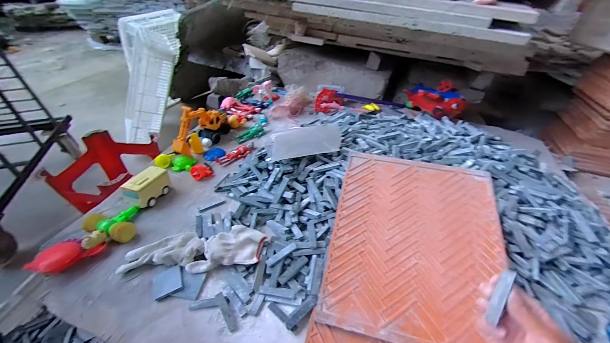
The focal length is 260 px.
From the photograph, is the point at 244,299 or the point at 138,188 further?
the point at 138,188

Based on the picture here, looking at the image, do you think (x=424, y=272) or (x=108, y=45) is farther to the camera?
(x=108, y=45)

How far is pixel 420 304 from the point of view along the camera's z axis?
1.376 ft

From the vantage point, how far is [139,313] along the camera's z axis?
0.426 meters

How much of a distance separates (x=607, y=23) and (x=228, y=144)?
3.634 feet

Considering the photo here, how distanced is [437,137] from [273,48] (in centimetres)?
91.6

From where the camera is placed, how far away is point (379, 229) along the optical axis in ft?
1.649

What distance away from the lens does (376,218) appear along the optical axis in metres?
0.517

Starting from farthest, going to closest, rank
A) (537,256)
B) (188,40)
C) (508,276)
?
1. (188,40)
2. (537,256)
3. (508,276)

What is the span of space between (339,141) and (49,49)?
2.227 meters

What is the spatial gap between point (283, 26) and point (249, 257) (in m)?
0.827

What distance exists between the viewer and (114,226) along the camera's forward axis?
0.494 meters

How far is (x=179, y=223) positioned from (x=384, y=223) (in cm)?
43.5

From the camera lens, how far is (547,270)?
18.83 inches

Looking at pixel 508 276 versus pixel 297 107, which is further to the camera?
pixel 297 107

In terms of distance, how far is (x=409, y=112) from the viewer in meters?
0.976

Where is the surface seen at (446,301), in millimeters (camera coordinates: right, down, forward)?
(229, 211, 421)

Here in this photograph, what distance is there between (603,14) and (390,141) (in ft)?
2.260

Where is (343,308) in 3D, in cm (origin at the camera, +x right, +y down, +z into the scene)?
(6.4, 22.8, 43.3)

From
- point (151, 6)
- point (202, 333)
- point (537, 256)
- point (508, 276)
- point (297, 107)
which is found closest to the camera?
point (508, 276)

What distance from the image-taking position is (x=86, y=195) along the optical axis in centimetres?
90.5

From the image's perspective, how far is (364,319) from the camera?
1.375 ft

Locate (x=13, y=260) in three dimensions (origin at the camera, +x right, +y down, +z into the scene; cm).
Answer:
(-77.3, 23.7, 68.9)
